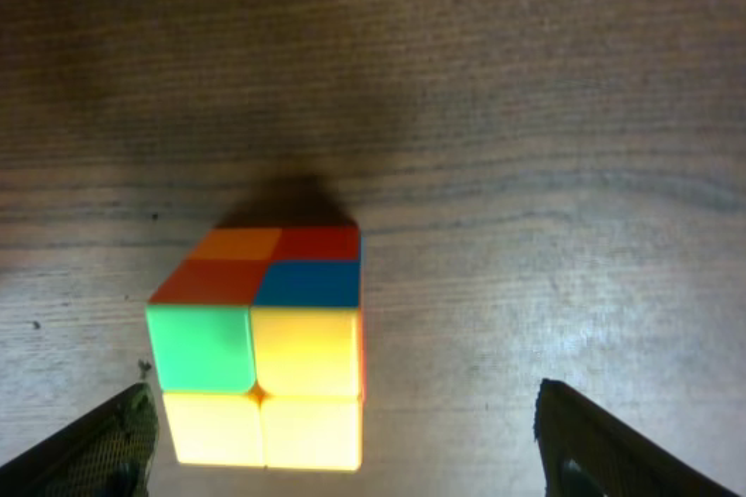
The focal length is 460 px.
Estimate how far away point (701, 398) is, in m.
0.163
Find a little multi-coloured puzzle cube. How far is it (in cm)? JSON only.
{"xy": [255, 318], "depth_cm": 10.7}
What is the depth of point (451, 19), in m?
0.123
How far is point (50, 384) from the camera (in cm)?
18.0
